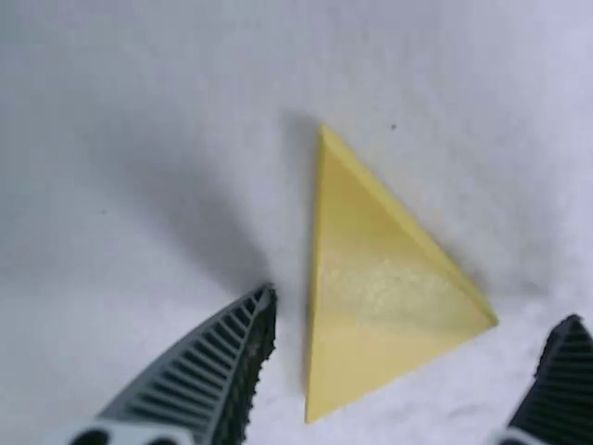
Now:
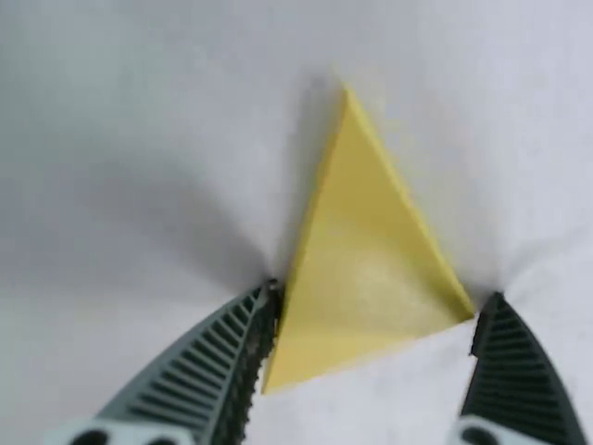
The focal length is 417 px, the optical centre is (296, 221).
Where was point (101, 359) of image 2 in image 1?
[28, 265]
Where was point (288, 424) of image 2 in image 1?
hidden
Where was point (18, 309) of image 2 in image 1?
out of view
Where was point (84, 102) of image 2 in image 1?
out of view
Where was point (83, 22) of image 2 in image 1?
out of view
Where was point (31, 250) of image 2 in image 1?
out of view
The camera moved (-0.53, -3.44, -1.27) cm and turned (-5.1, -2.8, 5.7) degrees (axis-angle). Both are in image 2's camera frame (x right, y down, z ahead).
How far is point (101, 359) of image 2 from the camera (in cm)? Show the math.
Same point in image 1: (28, 265)
Lens distortion: small
Corrected for the turn = (28, 265) rotated by (5.1, 2.8, -5.7) degrees = (62, 251)
Parallax in y = 251 - 359 = -108 px
Pixels from centre = 251 - 221 = 30 px
Depth = (focal length · move down - pixels from centre · move ahead) / parallax = (417 · (-3.44) - 30 · (-1.27)) / (-108) = (-1434.48 - (-38.1)) / (-108) = -1396.38 / (-108) = 12.9 cm
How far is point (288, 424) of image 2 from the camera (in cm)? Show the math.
Same point in image 1: hidden, so can't triangulate
Depth ≈ 15.2 cm
